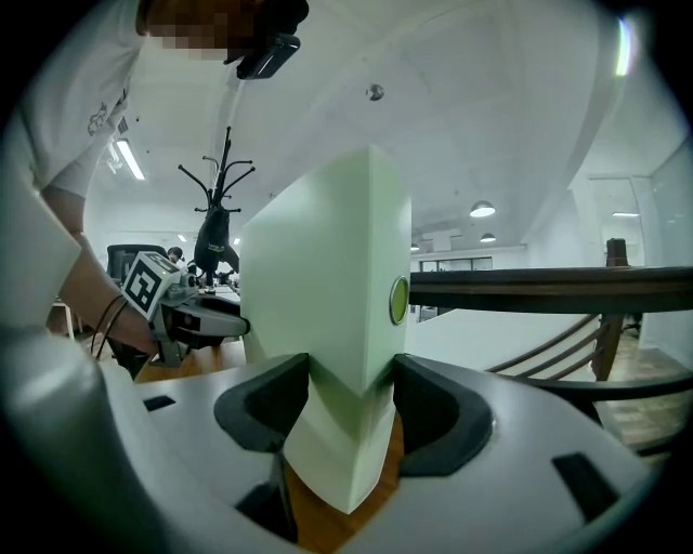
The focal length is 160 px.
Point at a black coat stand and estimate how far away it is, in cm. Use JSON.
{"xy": [218, 207], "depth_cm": 57.4}
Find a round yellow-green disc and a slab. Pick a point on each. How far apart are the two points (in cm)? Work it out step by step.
Round yellow-green disc: at (400, 300), depth ≈ 10.2 cm
Slab: at (325, 292), depth ≈ 10.0 cm
Offset in the image plane ≈ 4.8 cm
Depth offset = 10.2 − 10.0 = 0.2 cm
Total distance = √(offset in the image plane² + depth offset²) = √(4.8² + 0.2²) = 4.8 cm
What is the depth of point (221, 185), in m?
0.609
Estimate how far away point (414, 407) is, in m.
0.075
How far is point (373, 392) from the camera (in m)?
0.090
